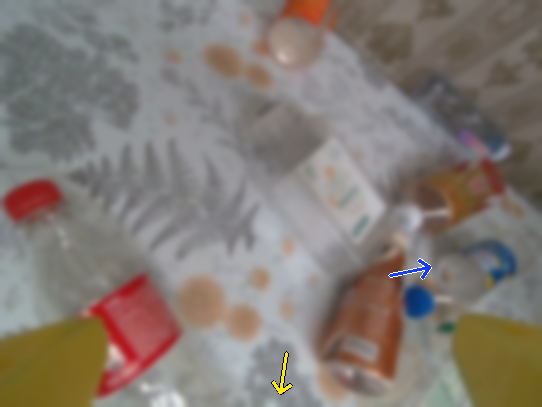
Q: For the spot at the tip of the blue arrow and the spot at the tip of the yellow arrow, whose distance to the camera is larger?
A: the spot at the tip of the blue arrow
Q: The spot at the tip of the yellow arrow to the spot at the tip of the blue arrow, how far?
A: 234 millimeters
